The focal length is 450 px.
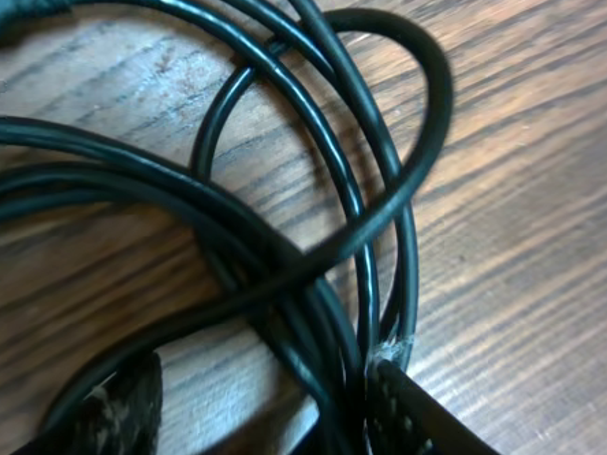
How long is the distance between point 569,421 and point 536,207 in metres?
0.071

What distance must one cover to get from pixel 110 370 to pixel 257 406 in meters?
0.039

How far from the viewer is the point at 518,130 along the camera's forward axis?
0.128 m

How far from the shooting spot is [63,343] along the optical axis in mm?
100

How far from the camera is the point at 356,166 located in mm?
115

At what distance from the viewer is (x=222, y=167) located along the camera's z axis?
0.106 m

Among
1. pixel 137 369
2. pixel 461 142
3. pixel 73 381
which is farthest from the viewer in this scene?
pixel 461 142

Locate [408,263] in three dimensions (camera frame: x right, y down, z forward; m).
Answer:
(0.026, 0.009, 0.113)

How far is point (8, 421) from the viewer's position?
9.8cm

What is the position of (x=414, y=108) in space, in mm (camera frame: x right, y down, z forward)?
(29, -31, 118)

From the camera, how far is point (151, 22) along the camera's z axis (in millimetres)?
97

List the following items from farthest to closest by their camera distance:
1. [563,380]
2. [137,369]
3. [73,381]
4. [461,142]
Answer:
[563,380], [461,142], [73,381], [137,369]

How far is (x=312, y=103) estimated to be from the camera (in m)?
0.106

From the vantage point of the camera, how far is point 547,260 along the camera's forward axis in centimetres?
13.7

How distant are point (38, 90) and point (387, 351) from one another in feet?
0.336

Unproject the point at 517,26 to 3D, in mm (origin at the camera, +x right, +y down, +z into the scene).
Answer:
(58, -55, 124)

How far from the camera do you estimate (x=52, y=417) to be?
9.9cm

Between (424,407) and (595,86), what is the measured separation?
0.114 meters

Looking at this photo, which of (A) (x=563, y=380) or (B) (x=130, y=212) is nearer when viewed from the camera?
(B) (x=130, y=212)

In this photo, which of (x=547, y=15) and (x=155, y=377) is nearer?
(x=155, y=377)

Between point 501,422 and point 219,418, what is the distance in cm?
8.6

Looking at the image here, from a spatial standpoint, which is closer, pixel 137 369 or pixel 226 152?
pixel 137 369

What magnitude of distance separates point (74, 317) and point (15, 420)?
2.8 cm
